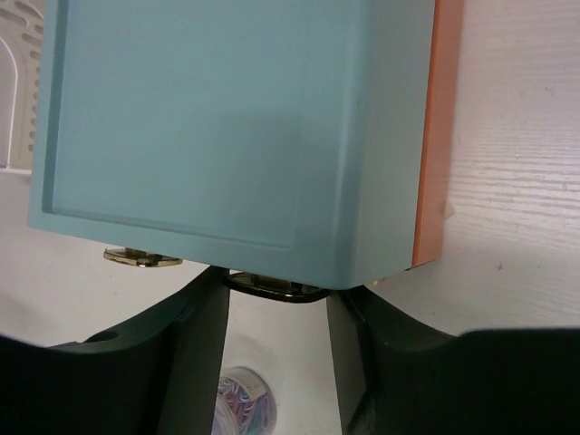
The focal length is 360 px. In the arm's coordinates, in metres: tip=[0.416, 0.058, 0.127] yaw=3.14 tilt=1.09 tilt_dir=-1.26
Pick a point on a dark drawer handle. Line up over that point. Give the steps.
Dark drawer handle: at (273, 286)
Where the gripper would land: (279, 266)
Error right in the image ~ 0.010 m
Error up in the image ~ -0.008 m
Image right, in the arm's axes = (cos(yaw), sin(yaw)) = (cos(3.14), sin(3.14)) = (-1.000, 0.002)
Image up, in the arm's axes = (-sin(yaw), cos(yaw)) = (-0.002, -1.000)
Move = error right * image right + error up * image up = 0.010 * (-1.000, 0.002) + (-0.008) * (-0.002, -1.000) = (-0.010, 0.008) m
Goal = tip + move = (0.416, 0.058) + (-0.010, 0.008) = (0.406, 0.066) m
Distance to move = sqrt((-0.010)**2 + 0.008**2) = 0.013 m
Already lined up (within 0.02 m)? 0.013 < 0.02, so yes
